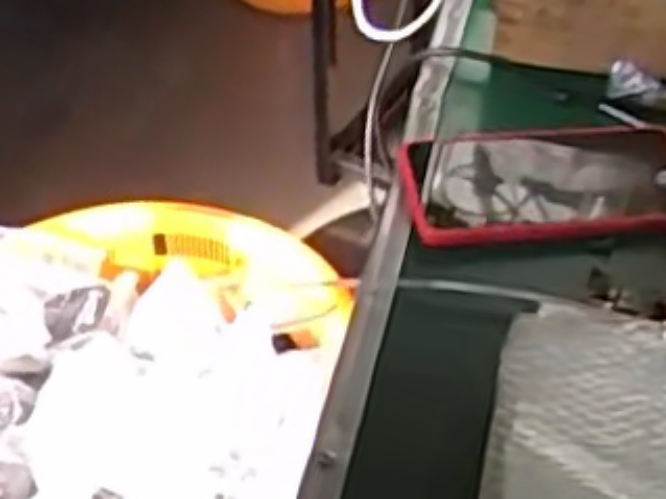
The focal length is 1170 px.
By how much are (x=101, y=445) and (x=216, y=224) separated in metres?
0.309

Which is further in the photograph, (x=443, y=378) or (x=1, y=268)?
(x=1, y=268)

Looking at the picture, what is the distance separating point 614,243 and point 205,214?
78.0 centimetres

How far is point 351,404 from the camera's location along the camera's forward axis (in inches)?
20.91

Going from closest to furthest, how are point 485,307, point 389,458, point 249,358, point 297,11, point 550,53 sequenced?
point 389,458, point 485,307, point 550,53, point 249,358, point 297,11

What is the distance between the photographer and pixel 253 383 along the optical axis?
1.188m

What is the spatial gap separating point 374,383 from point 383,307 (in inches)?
1.87

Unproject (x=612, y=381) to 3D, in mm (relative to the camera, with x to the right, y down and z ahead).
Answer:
(120, 56, 494)

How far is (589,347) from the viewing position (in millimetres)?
510

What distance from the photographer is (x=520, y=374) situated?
50.1 cm

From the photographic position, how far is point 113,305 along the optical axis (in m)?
1.274

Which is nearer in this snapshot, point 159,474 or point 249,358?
point 159,474

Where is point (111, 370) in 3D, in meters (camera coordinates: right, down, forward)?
(-0.228, 0.125, 1.219)

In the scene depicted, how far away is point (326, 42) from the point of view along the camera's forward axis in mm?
1855

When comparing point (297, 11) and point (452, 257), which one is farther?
point (297, 11)

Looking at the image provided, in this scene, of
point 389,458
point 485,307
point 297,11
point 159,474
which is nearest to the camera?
point 389,458

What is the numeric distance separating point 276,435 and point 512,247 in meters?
0.568

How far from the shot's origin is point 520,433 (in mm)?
474

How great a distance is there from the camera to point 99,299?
1269 mm

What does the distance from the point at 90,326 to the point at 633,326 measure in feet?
2.715

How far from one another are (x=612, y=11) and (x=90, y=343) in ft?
2.379

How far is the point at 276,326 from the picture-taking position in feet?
4.135

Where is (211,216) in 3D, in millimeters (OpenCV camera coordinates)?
(-137, -37, 1341)
